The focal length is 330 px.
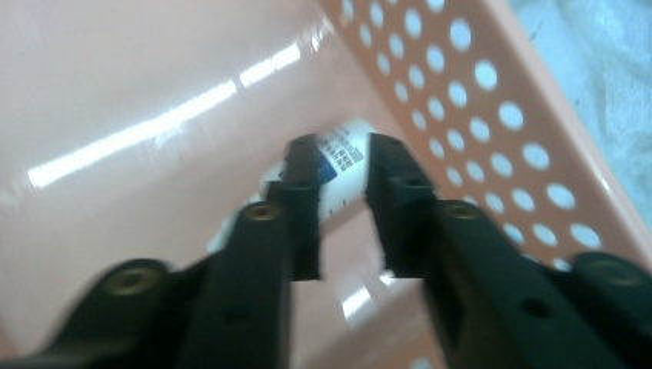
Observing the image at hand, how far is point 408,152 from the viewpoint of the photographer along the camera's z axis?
10.2 centimetres

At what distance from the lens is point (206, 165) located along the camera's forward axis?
0.157 metres

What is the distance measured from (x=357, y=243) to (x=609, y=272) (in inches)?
4.33

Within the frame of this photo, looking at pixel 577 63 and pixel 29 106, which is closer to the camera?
pixel 29 106

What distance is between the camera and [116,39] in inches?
6.12

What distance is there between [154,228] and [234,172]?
4.4cm

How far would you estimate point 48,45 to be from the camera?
151 mm

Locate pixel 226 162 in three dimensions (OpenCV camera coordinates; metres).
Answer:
(-0.047, -0.011, 0.158)

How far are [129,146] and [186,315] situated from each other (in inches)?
4.54

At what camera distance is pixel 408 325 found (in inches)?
6.53

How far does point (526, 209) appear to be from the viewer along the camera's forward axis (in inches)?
4.87

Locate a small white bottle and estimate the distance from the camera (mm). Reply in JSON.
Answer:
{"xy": [343, 160], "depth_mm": 141}

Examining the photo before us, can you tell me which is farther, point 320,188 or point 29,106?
point 29,106

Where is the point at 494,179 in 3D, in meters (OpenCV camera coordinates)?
(0.065, -0.002, 0.129)

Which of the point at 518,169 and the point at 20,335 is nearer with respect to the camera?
the point at 518,169

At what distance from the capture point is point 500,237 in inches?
2.77

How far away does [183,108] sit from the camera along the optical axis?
157mm
